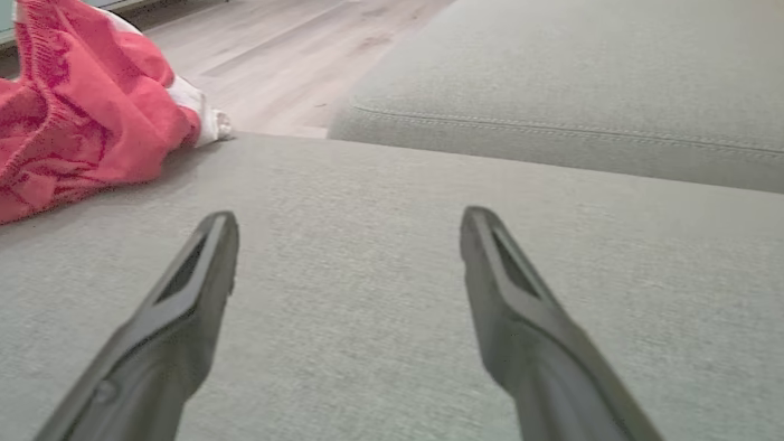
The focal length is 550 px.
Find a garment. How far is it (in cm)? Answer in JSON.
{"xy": [44, 137], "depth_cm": 34.4}
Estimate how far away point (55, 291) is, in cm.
28.4
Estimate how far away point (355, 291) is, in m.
0.255
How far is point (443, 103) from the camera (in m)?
0.573
